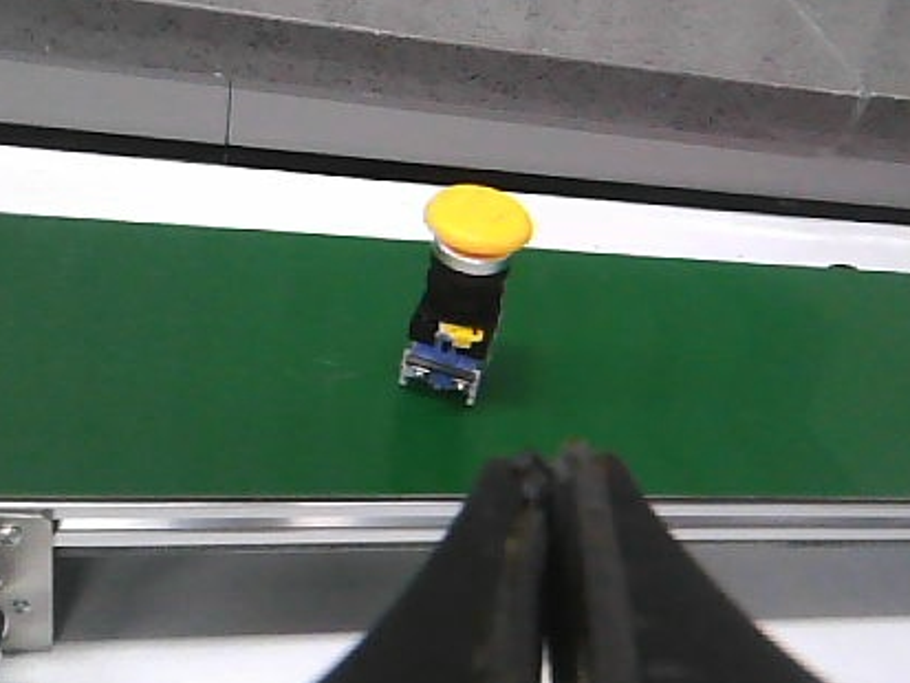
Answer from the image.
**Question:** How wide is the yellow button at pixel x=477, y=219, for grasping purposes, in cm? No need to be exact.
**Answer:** around 4 centimetres

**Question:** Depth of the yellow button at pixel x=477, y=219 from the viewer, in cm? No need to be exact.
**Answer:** around 36 centimetres

